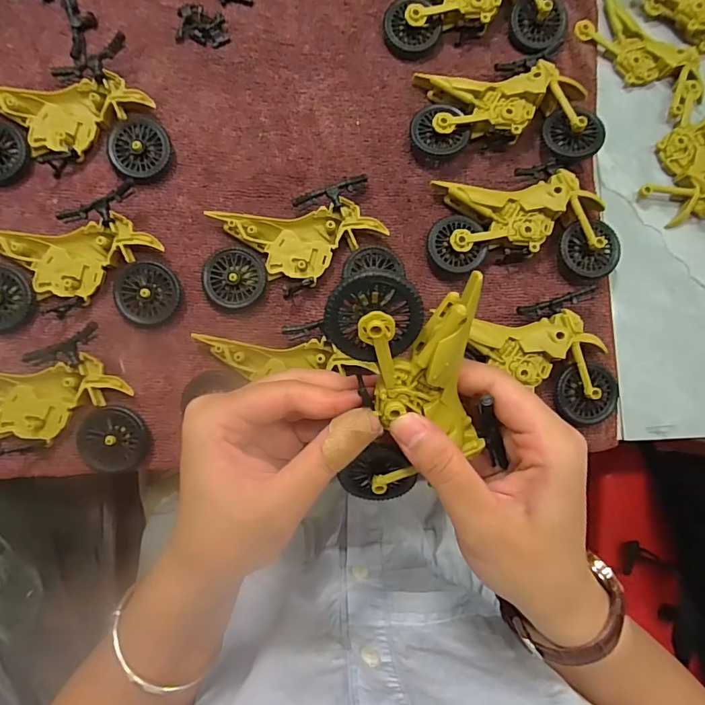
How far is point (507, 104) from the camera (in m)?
0.273
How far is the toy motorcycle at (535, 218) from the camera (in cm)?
28.2
